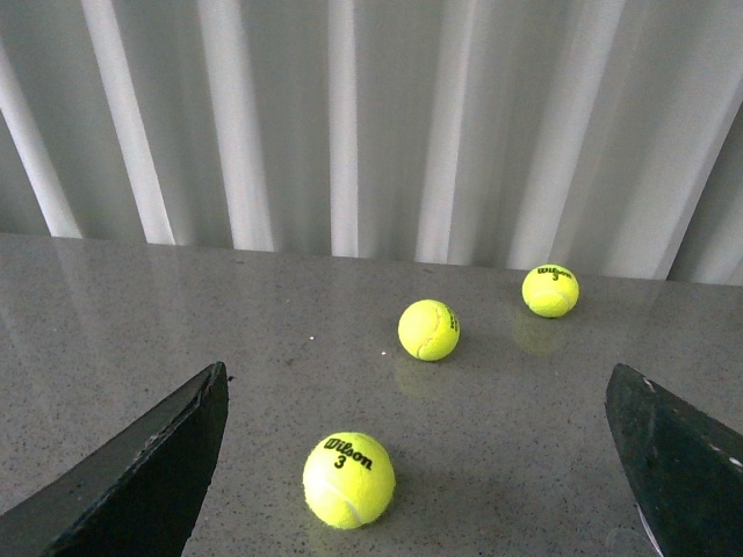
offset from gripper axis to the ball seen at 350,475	left: 0.023 m / down: 0.209 m
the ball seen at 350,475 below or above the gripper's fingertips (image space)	below
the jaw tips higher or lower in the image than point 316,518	higher
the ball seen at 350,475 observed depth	0.325 m
